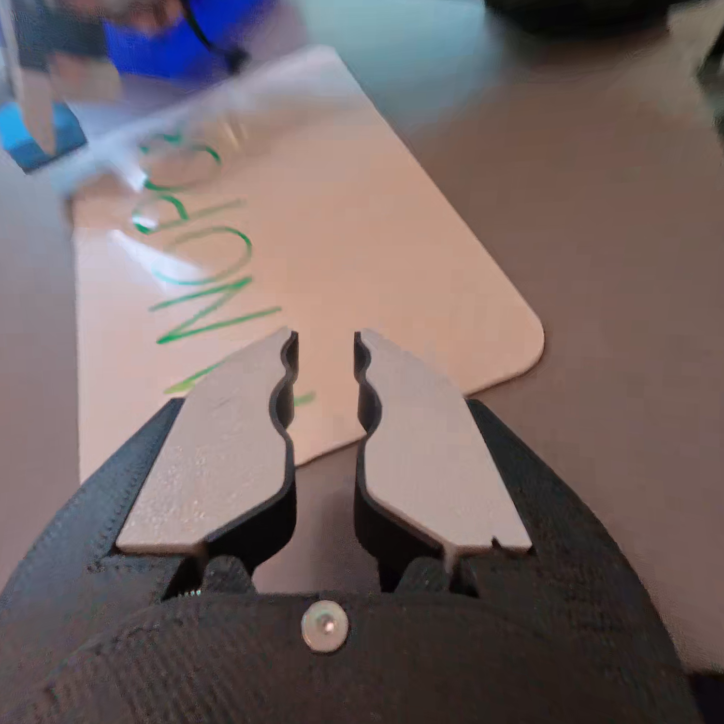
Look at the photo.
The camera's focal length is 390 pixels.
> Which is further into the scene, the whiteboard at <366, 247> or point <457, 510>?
The whiteboard at <366, 247> is farther.
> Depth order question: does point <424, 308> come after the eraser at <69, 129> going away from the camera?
No
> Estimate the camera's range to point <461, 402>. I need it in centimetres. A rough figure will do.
Roughly 10 cm.
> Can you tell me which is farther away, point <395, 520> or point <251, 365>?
I think point <251, 365>.
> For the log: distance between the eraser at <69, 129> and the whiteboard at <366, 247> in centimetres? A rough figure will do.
Close to 23 cm.
